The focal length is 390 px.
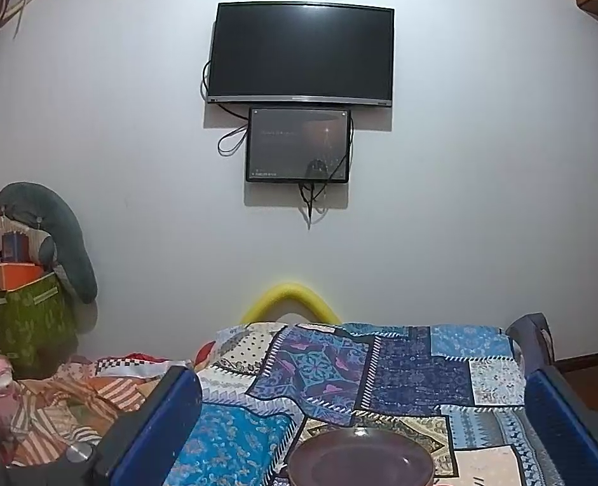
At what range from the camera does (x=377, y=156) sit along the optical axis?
1541mm

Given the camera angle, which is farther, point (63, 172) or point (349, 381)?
point (63, 172)

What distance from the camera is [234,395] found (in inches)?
24.78

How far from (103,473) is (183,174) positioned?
157.3cm

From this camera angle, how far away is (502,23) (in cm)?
145.2

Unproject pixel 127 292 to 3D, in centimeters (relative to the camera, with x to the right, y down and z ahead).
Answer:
(-76.4, 20.9, 159.9)

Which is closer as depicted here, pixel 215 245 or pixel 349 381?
pixel 349 381

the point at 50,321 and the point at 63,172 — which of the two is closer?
the point at 50,321

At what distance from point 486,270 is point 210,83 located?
4.682ft

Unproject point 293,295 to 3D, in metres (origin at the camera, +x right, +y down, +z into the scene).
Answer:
(-0.022, 0.212, 1.582)

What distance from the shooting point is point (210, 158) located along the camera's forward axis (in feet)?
5.043

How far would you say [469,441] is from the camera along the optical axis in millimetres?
514

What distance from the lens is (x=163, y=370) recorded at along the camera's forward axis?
95.4cm

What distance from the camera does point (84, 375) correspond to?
953mm

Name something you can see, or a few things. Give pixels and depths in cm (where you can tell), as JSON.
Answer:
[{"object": "TV", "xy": [299, 55], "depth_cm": 141.7}, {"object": "green bin", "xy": [21, 318]}, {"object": "empty purple plate", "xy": [360, 468], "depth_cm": 46.8}]

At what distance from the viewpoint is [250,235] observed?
1.581 metres

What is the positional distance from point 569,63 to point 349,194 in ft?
4.395

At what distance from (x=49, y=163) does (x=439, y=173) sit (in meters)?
1.754
